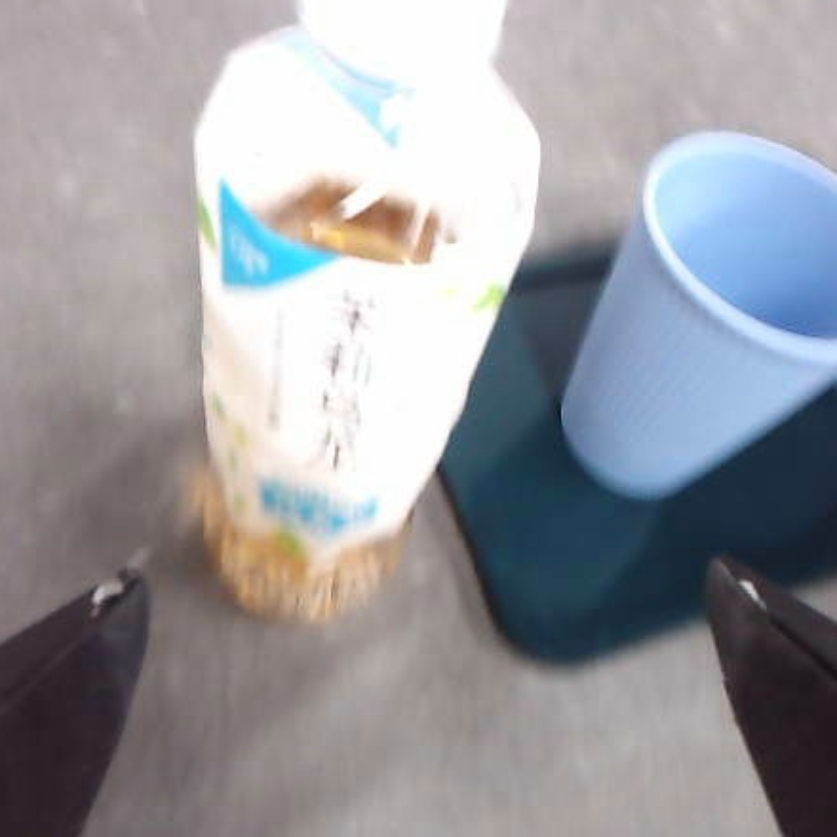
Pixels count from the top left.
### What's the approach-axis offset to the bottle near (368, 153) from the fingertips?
Approximately 1.4 inches.

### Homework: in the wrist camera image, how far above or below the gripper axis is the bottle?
Up by 2.2 inches.

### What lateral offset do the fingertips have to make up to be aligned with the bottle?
Left by 0.4 inches.

